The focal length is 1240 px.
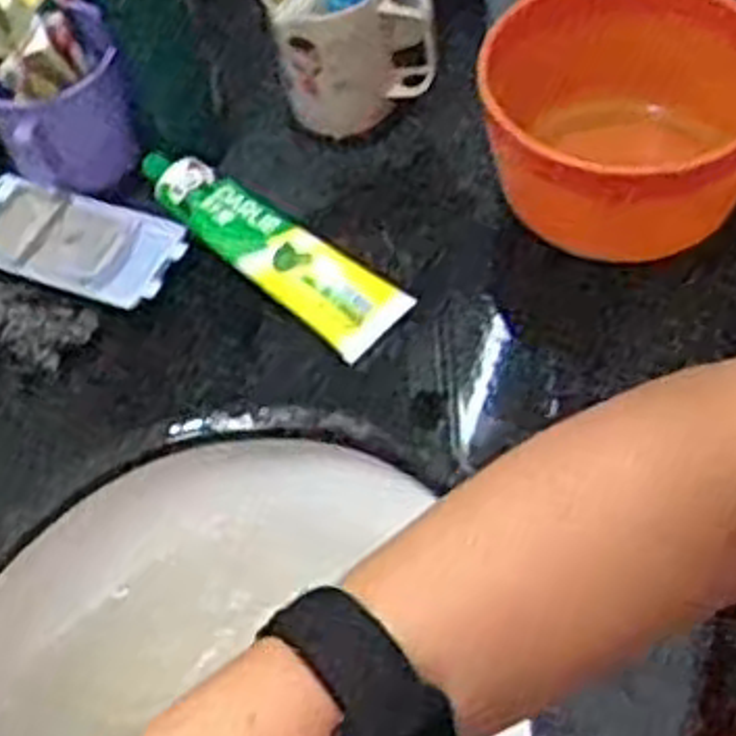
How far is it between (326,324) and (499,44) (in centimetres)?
20.4

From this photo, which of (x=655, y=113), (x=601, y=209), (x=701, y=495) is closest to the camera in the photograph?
(x=701, y=495)

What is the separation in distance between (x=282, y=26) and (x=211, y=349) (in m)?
0.203

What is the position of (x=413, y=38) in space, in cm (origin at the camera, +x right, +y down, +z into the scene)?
(3.0, -21.2, 79.7)

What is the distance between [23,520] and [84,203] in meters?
0.208

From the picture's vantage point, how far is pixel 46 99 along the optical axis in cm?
75.6

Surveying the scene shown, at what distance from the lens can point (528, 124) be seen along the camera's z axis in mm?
813

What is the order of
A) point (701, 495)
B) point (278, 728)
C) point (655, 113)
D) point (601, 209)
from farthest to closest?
1. point (655, 113)
2. point (601, 209)
3. point (701, 495)
4. point (278, 728)

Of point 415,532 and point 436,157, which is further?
point 436,157

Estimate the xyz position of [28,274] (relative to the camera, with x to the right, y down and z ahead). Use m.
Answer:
(-0.211, -0.058, 0.777)

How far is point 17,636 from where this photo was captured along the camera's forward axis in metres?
0.731

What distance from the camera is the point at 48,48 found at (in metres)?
0.741

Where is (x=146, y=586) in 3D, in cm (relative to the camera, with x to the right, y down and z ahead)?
(-13.2, 13.1, 74.5)

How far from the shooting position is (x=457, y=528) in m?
0.368

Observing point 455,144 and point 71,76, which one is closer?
point 71,76

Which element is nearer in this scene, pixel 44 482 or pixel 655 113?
pixel 44 482

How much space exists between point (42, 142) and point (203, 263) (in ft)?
0.413

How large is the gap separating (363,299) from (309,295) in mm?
33

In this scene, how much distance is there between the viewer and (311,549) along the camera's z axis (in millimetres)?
749

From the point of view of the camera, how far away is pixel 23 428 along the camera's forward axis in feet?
2.414

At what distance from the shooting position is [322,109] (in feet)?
2.689

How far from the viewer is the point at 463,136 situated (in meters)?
0.834

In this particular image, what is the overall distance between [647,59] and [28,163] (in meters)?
0.401
